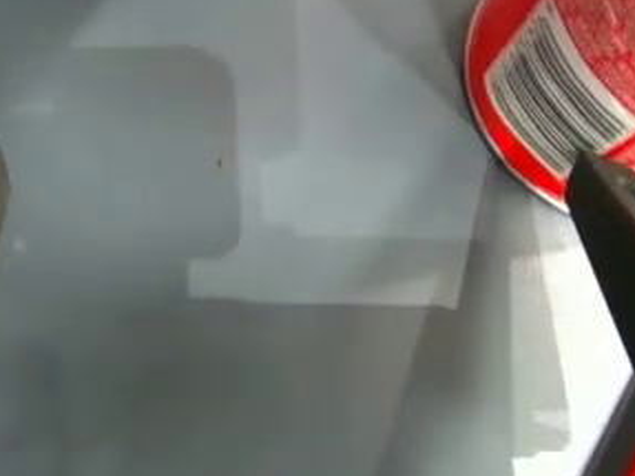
The distance from the camera to the spot at (461,202) is 15.4 cm.
In the real scene, the spot at (191,47) and the spot at (461,202) are separated by 6.8 cm, point to point.
The distance from the spot at (206,52) to the spot at (251,408) is 7.7 cm.
